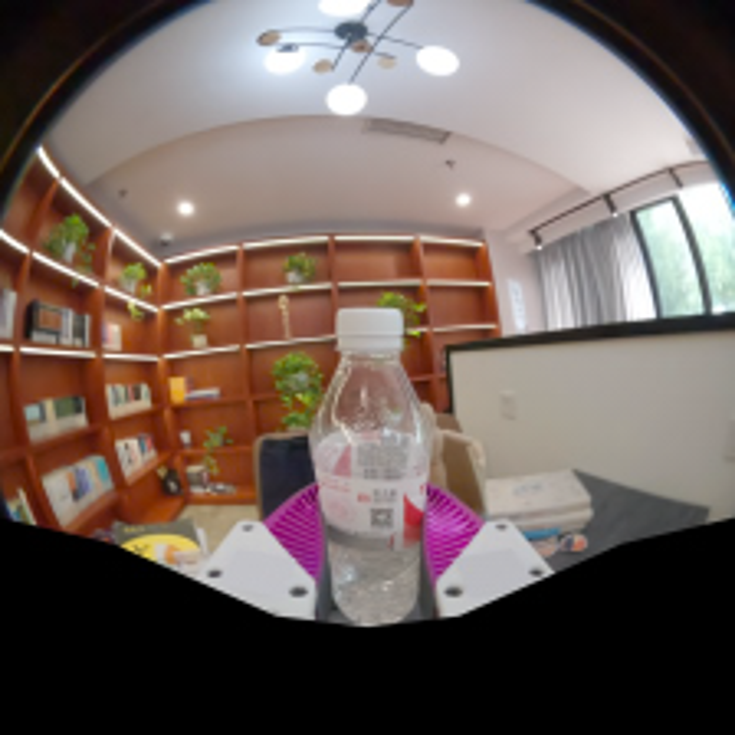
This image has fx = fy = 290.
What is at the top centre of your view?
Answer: A ceiling light with several round lamps
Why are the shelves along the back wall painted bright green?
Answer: The shelves aren't green; they are reddish-brown.
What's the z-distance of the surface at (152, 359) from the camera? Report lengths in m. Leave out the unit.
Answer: 1.90
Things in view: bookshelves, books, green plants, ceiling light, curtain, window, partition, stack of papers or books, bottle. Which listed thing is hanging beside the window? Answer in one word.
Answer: Curtain
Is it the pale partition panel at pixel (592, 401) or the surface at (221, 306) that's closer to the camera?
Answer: pale partition panel at pixel (592, 401)
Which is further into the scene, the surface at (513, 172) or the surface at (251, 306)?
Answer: surface at (251, 306)
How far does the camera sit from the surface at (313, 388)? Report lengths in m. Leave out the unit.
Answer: 2.18
